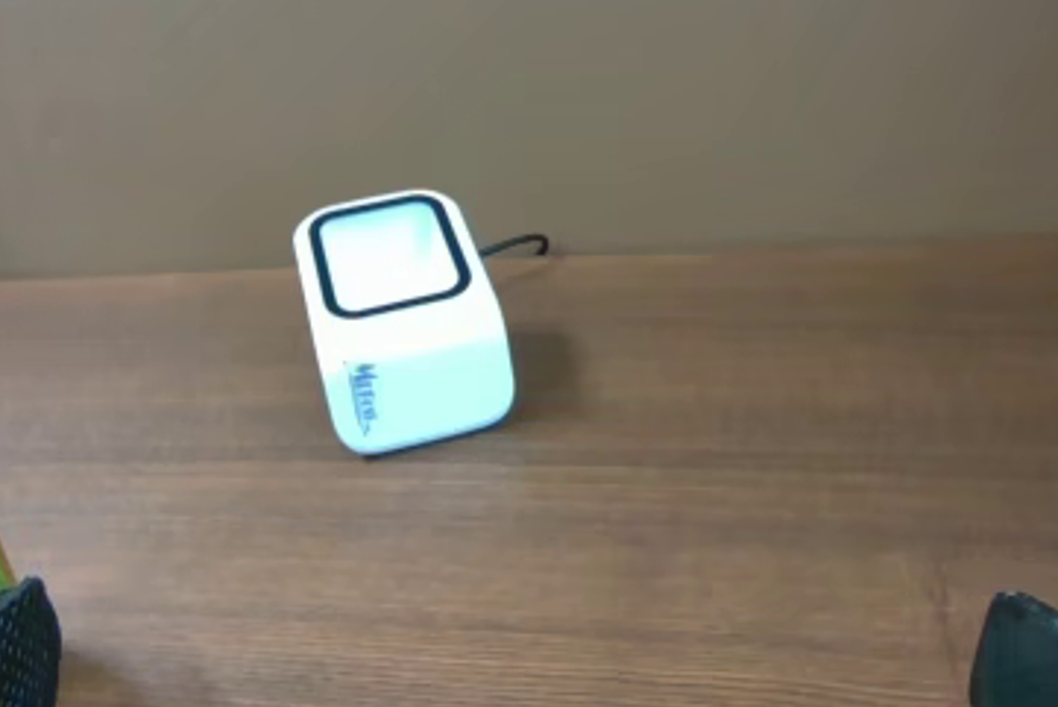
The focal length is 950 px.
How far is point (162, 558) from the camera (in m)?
0.405
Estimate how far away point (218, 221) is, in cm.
67.5
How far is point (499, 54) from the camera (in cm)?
58.7
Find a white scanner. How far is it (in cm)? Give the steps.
Position in the image: (397, 286)
Edges: (315, 337), (496, 301)
Apparent size = √((496 - 315)² + (337 - 301)²) = 185 px
Real size ≈ 8.6 cm
Depth = focal length × real size / apparent size = 950 × 8.6 / 185 = 44.2 cm
